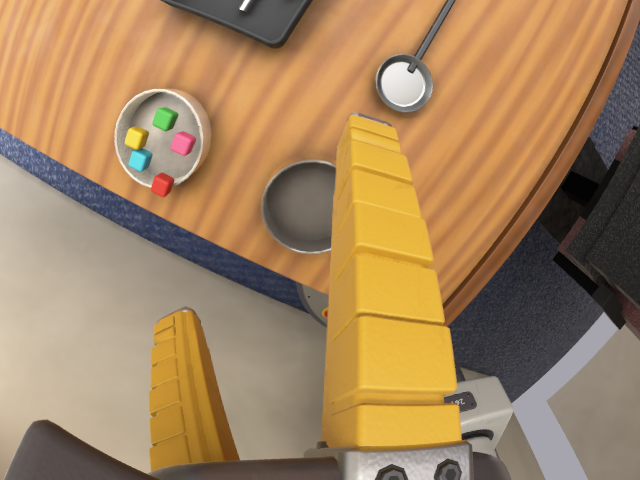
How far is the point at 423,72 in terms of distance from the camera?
0.246m

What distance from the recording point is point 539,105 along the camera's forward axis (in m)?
0.266

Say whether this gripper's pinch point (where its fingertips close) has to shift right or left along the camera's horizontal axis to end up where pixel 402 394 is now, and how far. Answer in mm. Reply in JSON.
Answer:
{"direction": "right", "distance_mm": 16}

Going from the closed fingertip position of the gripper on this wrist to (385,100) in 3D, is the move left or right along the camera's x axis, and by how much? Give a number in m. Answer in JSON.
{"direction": "right", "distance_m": 0.063}

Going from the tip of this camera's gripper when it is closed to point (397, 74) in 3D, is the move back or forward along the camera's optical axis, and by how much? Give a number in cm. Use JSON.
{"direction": "forward", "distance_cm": 10.9}

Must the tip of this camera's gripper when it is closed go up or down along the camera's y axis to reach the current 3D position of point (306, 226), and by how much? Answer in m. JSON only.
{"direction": "up", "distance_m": 0.037}

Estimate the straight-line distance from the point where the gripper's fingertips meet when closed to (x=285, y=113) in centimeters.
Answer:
19.4

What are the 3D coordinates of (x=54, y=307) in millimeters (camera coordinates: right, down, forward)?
(-776, 197, 643)

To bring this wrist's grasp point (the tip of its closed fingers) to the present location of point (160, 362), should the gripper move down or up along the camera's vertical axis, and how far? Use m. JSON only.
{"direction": "down", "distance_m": 0.027}

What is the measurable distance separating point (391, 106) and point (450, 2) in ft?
0.428

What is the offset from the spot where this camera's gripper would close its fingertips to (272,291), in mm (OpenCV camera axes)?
(-198, 196, 1138)

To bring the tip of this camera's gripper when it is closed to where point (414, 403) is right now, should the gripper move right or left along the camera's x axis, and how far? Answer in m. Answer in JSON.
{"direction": "right", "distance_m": 0.018}

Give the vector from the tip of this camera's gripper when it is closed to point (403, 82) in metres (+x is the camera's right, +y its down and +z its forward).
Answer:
(0.081, -0.169, 0.113)

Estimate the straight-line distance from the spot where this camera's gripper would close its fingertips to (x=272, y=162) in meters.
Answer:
0.185

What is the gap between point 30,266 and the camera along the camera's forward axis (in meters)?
0.669

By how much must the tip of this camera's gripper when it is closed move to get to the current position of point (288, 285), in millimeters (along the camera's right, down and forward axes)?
(-128, 168, 1127)

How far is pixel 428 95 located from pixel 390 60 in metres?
0.048

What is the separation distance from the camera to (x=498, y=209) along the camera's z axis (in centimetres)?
32.6

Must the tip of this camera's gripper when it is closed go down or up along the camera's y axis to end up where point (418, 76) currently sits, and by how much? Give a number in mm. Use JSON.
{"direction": "up", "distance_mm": 176}

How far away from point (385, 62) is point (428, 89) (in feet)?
0.160
